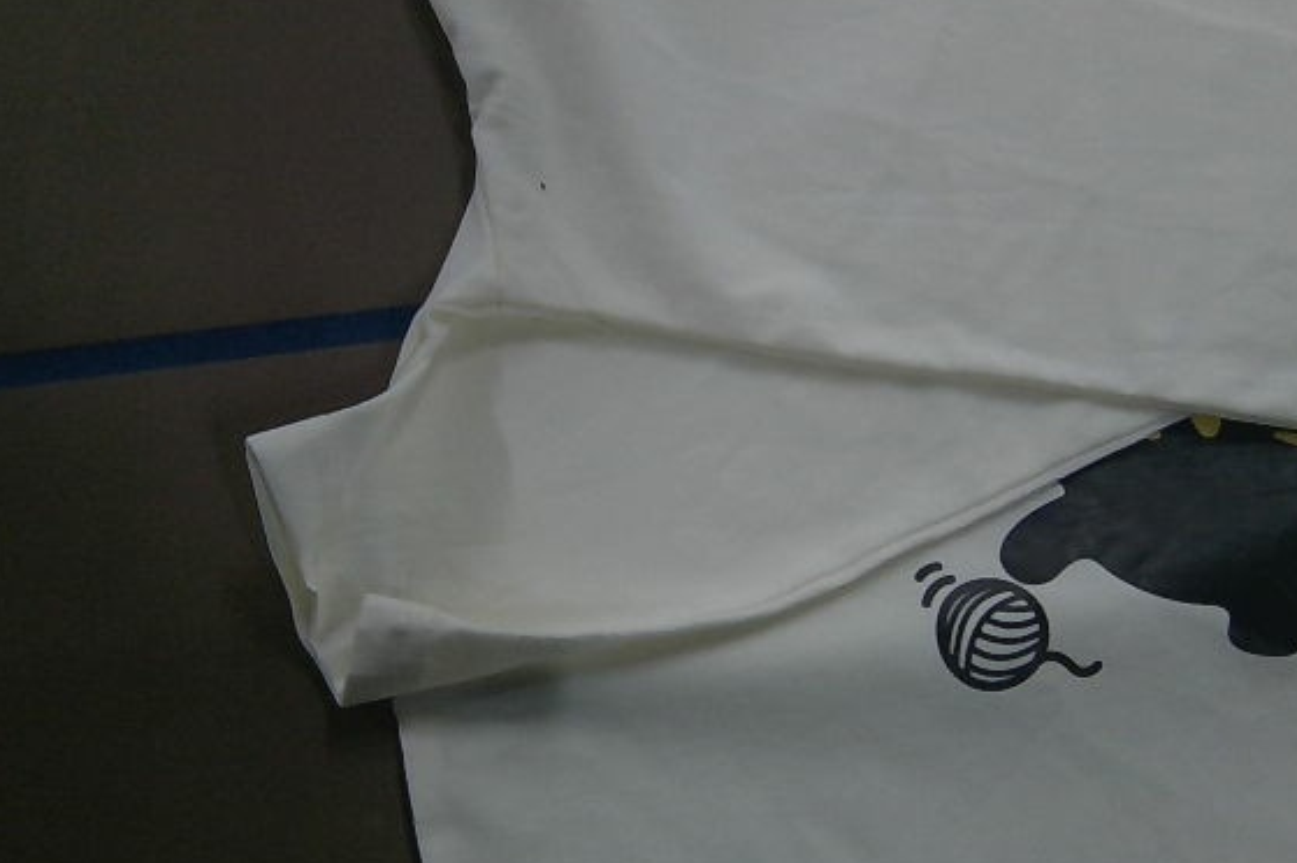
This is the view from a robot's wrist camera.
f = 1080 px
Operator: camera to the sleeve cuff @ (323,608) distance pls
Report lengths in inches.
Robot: About 11.4 in.
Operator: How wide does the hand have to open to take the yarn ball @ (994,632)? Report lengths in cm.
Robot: About 3.0 cm.
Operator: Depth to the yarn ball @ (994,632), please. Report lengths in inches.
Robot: About 11.8 in.
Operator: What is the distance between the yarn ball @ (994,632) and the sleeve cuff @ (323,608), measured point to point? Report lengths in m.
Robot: About 0.182 m.
